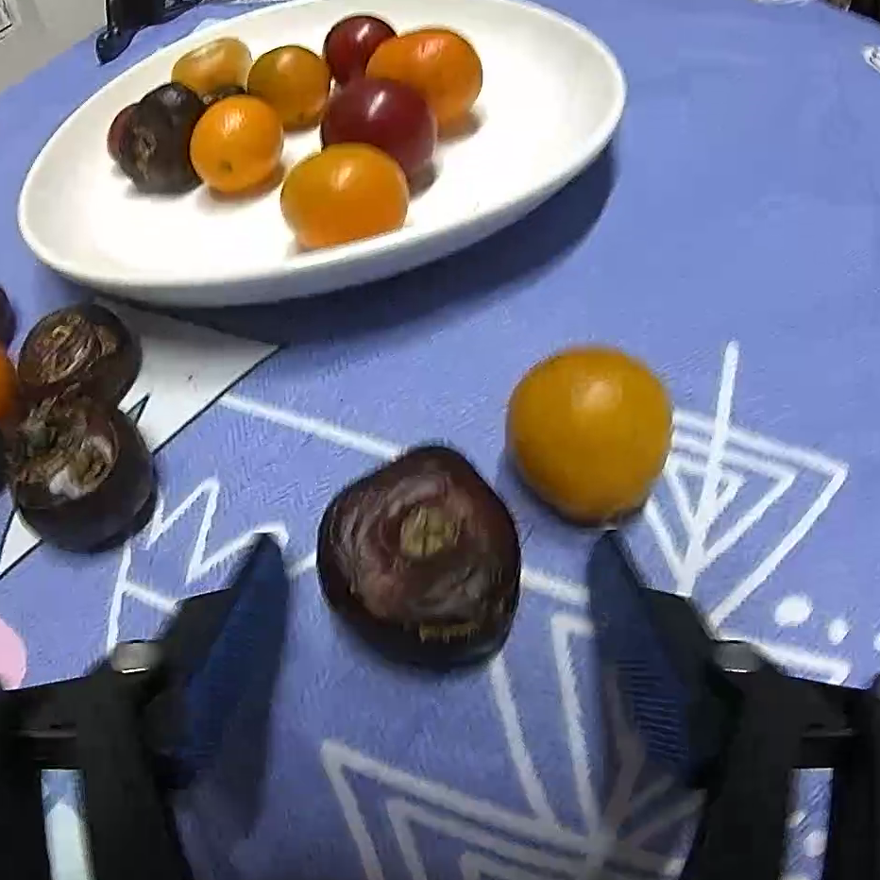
Give me the width of the orange fruit at <589, 418>, please.
1: 1 cm
2: 2 cm
3: 7 cm
4: 3 cm
4: 3 cm
Please work out how wide the dark wrinkled fruit at <416, 550> is. In cm, please.
4 cm
What distance is the white plate from the camera at?
1: 12 cm
2: 6 cm
3: 3 cm
4: 22 cm
4: 22 cm
